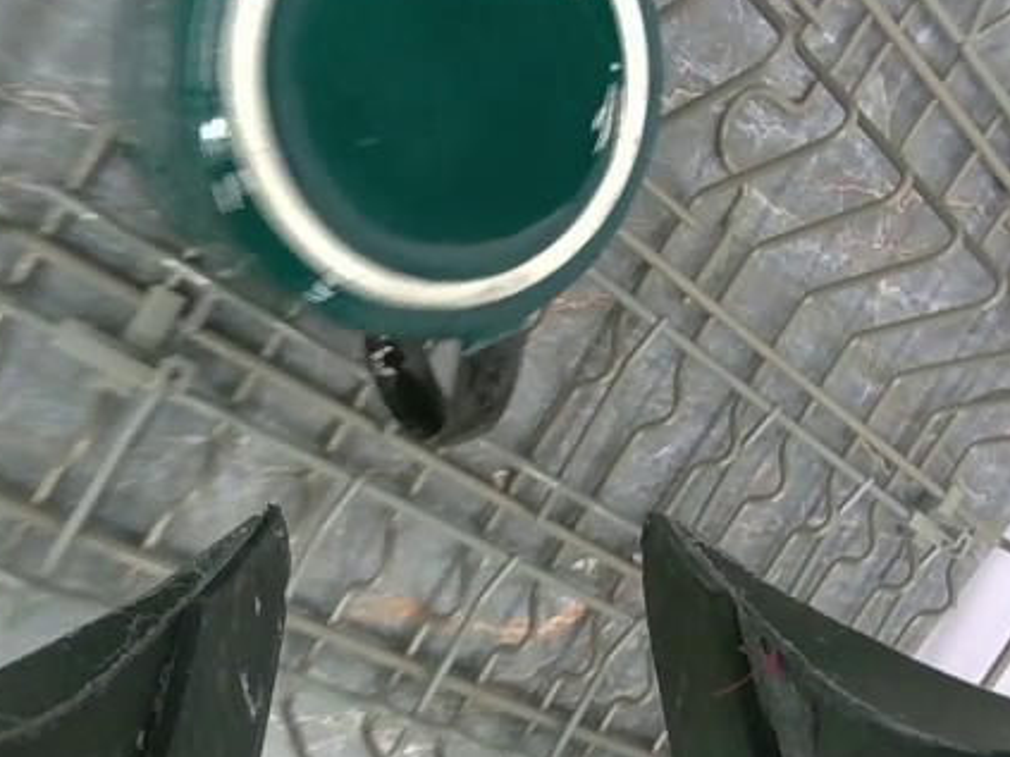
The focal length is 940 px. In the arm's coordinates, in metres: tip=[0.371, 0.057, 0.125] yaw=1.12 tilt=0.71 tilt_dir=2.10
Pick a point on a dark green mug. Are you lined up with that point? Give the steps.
Dark green mug: at (435, 72)
Spot straight below the gripper: (287, 383)
Error right in the image: about 0.001 m
Error up in the image: about 0.071 m
Image right, in the arm's axes = (cos(yaw), sin(yaw)) = (cos(1.12), sin(1.12)) = (0.436, 0.900)
Image up, in the arm's axes = (-sin(yaw), cos(yaw)) = (-0.900, 0.436)
Move = error right * image right + error up * image up = 0.001 * (0.436, 0.900) + 0.071 * (-0.900, 0.436) = (-0.063, 0.032) m
Target = tip + move = (0.371, 0.057) + (-0.063, 0.032) = (0.308, 0.089) m
Length of the move = sqrt((-0.063)^2 + 0.032^2) = 0.071 m
Lined up (within 0.02 m)? 0.071 >= 0.02, so no
